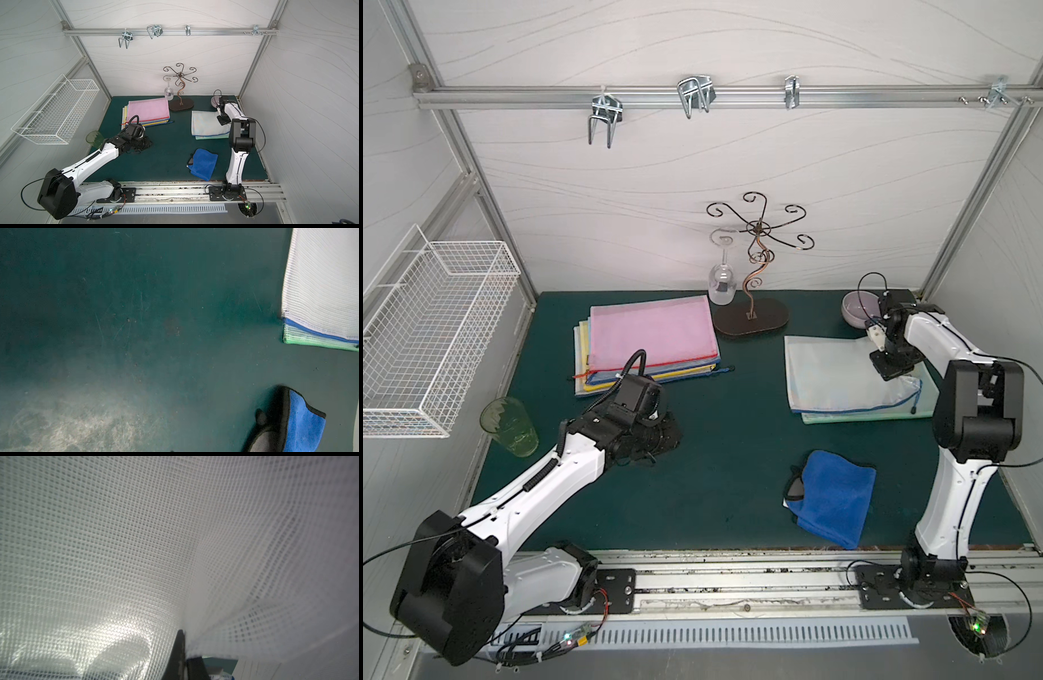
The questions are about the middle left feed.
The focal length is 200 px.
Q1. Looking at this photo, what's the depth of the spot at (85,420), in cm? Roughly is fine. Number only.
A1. 15

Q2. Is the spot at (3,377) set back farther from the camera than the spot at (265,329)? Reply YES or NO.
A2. NO

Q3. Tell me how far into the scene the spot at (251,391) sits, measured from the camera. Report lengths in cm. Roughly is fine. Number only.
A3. 29

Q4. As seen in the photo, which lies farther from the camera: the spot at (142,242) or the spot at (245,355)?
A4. spot at (245,355)

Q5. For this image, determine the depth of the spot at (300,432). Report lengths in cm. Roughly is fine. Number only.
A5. 33

